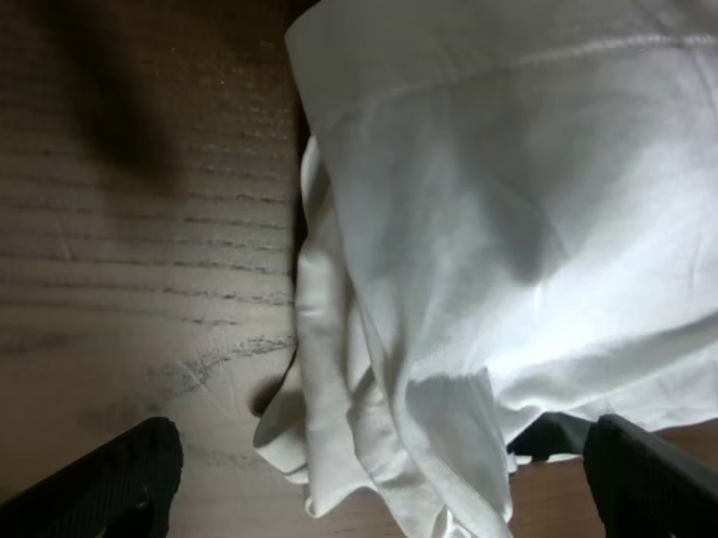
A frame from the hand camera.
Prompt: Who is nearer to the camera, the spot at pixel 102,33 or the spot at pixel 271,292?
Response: The spot at pixel 102,33

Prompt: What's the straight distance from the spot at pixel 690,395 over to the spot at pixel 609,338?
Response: 69 millimeters

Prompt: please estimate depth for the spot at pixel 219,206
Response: 138 millimeters

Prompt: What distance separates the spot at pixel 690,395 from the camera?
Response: 186 millimeters

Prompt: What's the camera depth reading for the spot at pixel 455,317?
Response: 117 millimeters

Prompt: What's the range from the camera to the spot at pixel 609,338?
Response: 151 millimeters

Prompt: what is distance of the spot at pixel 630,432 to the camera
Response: 80 millimeters

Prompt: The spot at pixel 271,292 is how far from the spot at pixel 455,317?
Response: 63 millimeters

